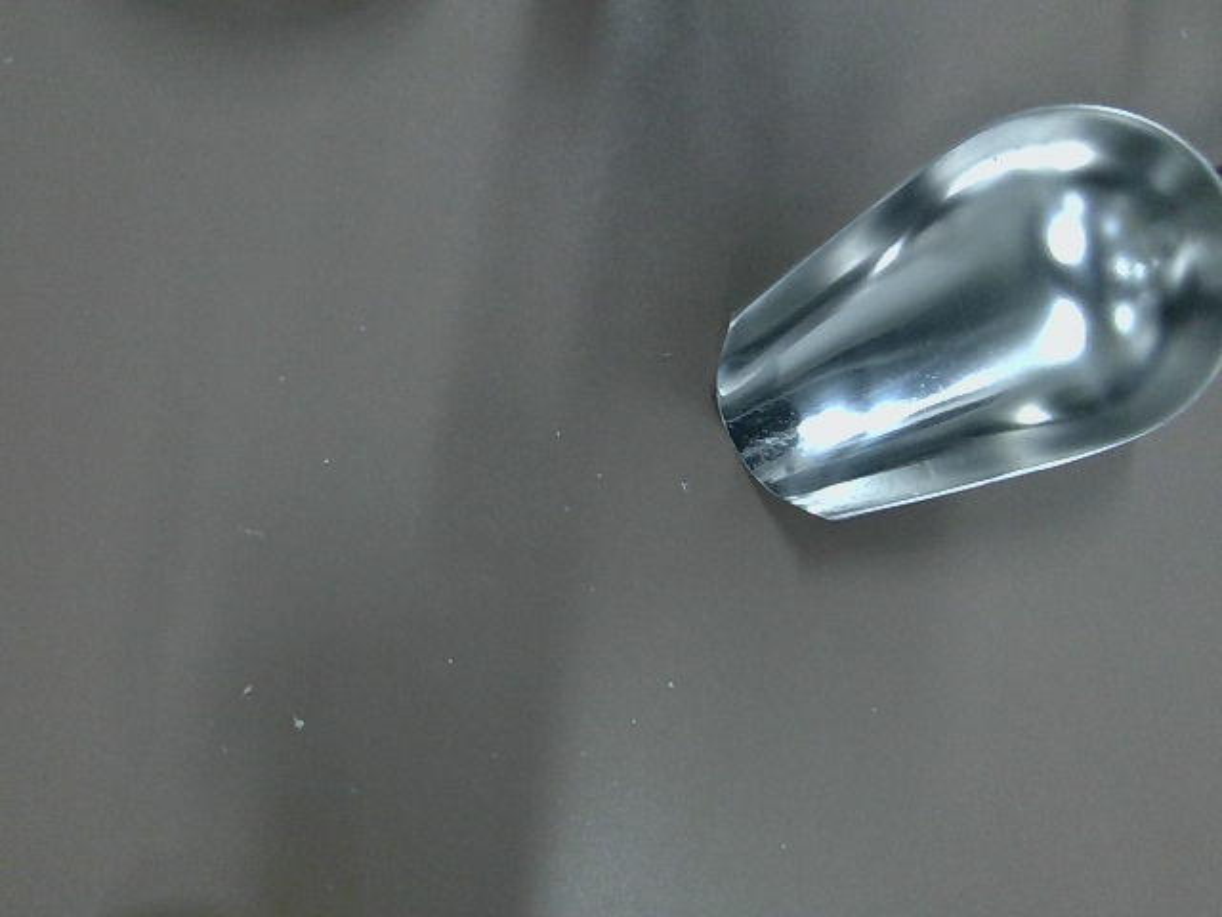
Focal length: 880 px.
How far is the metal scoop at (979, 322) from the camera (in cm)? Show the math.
Real size ~ 10.1 cm
Edge pixels: (930, 163), (1026, 473)
Size in pixels = sqrt((1026 - 930)**2 + (473 - 163)**2) = 325 px
Depth = focal length * real size / size in pixels = 880 * 10.1 / 325 = 27.3 cm
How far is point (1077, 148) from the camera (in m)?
0.262
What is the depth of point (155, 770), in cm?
28.3
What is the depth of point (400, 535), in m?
0.288
